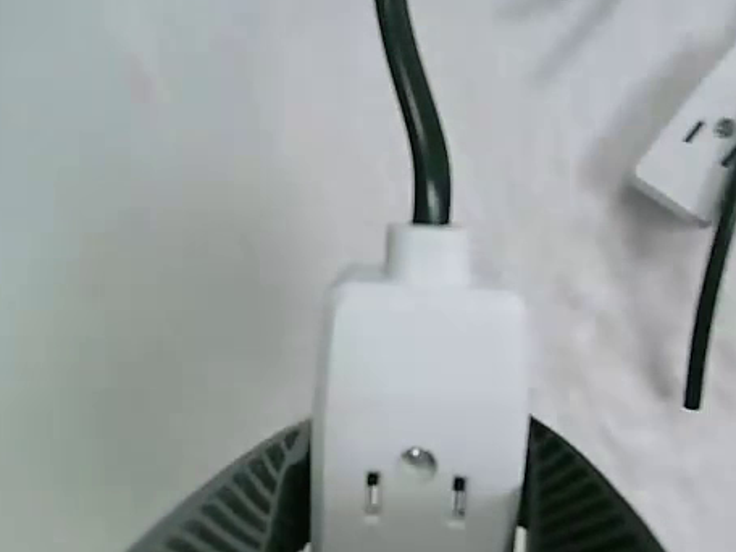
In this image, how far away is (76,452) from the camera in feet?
0.912

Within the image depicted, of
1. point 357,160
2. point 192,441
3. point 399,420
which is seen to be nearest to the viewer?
point 399,420

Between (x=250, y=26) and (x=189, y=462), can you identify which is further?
(x=189, y=462)

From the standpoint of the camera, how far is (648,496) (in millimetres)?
219

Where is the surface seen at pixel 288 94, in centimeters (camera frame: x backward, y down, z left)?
(-23.0, -5.6, 2.5)

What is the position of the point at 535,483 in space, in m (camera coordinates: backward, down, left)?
(-0.110, 0.031, -0.025)

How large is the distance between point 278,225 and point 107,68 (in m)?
0.078

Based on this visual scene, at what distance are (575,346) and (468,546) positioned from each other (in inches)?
4.75

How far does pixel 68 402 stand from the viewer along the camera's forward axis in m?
0.275

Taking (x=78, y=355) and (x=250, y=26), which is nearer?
(x=250, y=26)

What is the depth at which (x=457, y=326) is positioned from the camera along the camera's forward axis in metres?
0.109

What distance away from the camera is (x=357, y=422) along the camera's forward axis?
0.356 feet

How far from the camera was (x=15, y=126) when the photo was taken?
0.261 m

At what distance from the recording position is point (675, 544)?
0.719ft

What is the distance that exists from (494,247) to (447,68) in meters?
0.054

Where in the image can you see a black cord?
[422, 102]

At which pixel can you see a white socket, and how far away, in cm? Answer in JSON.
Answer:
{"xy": [420, 360], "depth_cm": 10.8}

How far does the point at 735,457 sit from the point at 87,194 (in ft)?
0.733

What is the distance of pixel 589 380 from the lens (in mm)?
218
